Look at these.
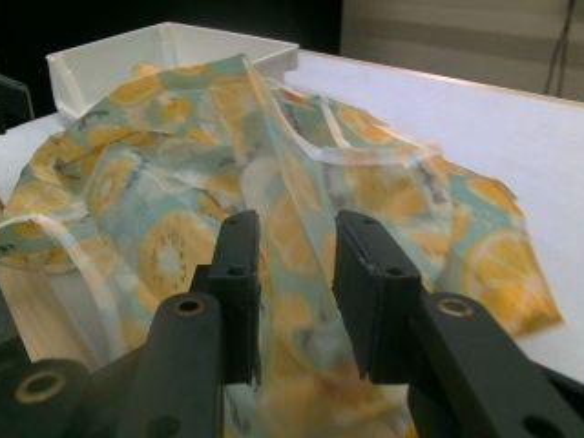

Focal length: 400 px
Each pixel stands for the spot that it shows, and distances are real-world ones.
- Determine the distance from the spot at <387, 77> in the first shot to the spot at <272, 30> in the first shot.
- 80.7 cm
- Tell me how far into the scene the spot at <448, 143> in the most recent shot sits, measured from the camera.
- 39.9 cm
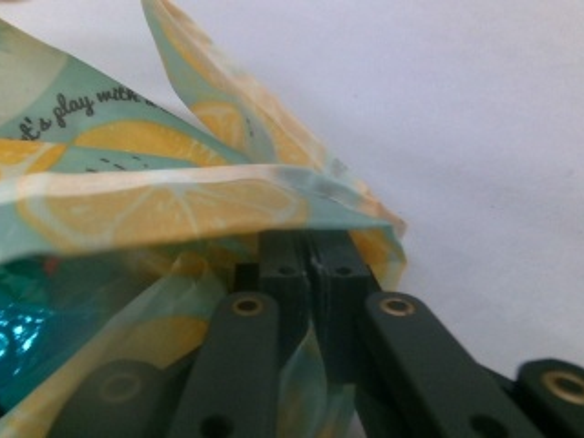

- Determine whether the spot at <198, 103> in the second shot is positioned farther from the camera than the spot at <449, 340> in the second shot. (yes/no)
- yes
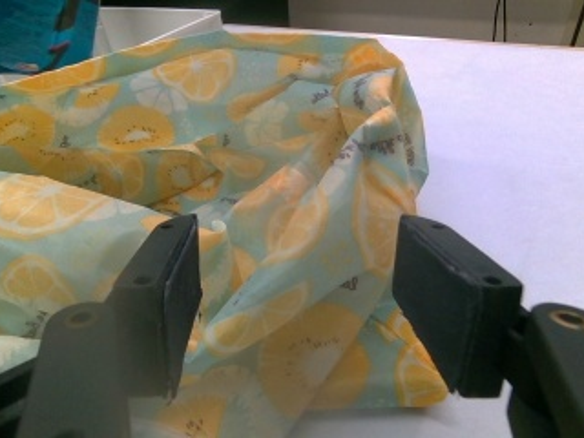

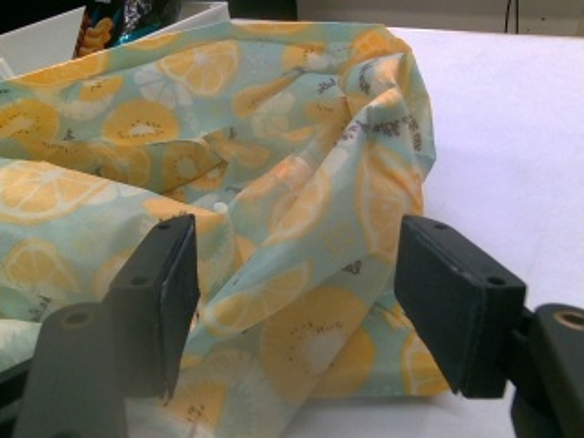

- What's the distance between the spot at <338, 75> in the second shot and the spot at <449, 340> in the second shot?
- 13.5 cm
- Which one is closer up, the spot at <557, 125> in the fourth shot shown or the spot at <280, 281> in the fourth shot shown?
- the spot at <280, 281> in the fourth shot shown
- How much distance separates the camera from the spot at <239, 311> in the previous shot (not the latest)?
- 11.7 cm
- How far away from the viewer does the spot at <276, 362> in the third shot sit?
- 14.8 cm
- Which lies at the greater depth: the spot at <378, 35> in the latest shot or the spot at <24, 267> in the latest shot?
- the spot at <378, 35> in the latest shot
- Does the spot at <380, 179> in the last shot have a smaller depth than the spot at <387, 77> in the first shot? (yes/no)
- yes
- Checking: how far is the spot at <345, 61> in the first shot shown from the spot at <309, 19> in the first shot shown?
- 83.2 cm
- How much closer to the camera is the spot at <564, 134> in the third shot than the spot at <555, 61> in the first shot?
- 102.5 cm
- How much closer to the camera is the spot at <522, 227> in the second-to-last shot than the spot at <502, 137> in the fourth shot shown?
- 5.5 cm
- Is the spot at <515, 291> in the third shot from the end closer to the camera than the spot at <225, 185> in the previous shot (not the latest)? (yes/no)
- yes
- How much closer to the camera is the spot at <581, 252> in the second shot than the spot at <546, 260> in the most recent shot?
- 8.5 cm
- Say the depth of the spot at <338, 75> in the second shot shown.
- 17.2 cm
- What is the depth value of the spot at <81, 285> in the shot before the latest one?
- 15.0 cm
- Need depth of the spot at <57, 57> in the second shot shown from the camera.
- 12.6 cm
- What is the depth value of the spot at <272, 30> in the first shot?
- 122.2 cm
